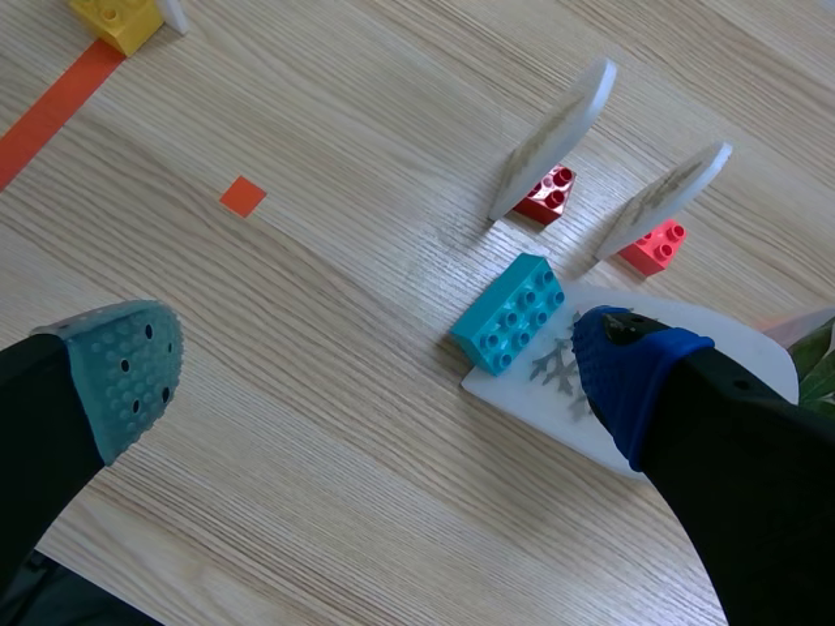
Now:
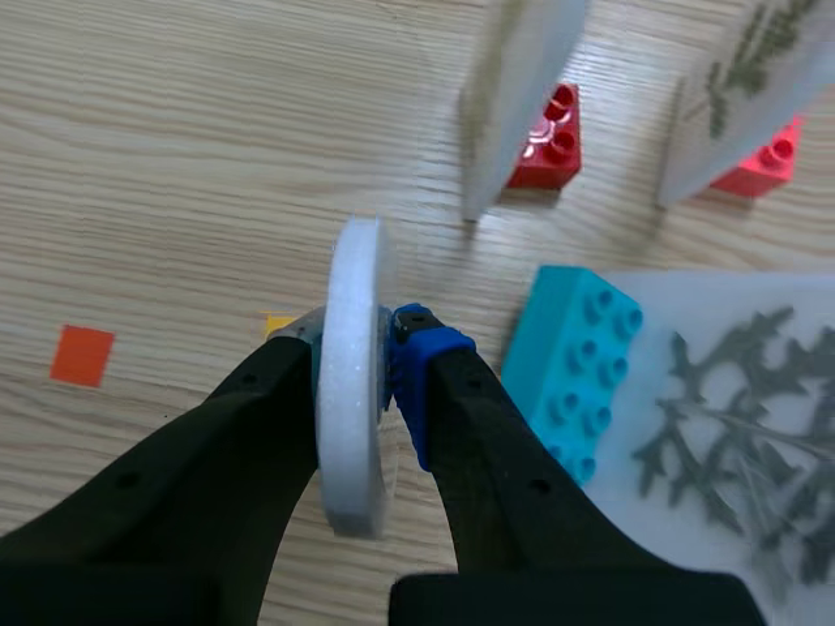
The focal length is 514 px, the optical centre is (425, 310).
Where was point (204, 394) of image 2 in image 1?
[305, 248]
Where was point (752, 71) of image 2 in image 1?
[659, 197]
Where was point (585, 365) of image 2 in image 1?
[526, 305]
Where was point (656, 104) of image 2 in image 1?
[615, 204]
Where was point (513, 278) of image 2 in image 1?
[501, 260]
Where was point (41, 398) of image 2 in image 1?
[208, 209]
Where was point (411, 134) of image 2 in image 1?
[476, 161]
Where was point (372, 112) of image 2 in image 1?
[460, 139]
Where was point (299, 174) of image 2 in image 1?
[407, 153]
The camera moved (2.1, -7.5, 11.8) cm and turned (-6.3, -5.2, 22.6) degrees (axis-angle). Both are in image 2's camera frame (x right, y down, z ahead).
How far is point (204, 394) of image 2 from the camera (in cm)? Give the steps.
Same point in image 1: (305, 248)
Lens distortion: small
Without the rotation = (305, 248) rotated by (6.3, 5.2, -22.6) degrees = (325, 235)
Disparity in y = 235 - 394 = -159 px
Pixels from centre = 235 - 310 = -75 px
Depth = (focal length × move down - pixels from centre × move ahead) / disparity = (514 × (-7.5) - (-75) × 11.8) / (-159) = (-3855 - (-885)) / (-159) = -2970 / (-159) = 18.7 cm
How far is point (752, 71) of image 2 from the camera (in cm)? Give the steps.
Same point in image 1: (659, 197)
Lens distortion: small
Without the rotation = (659, 197) rotated by (6.3, 5.2, -22.6) degrees = (648, 32)
Disparity in x = 648 - 752 = -104 px
Pixels from centre = 648 - 425 = 223 px
Depth = (focal length × move right - pixels from centre × move ahead) / disparity = (514 × 2.1 - 223 × 11.8) / (-104) = (1079.4 - 2631.4) / (-104) = -1552 / (-104) = 14.9 cm
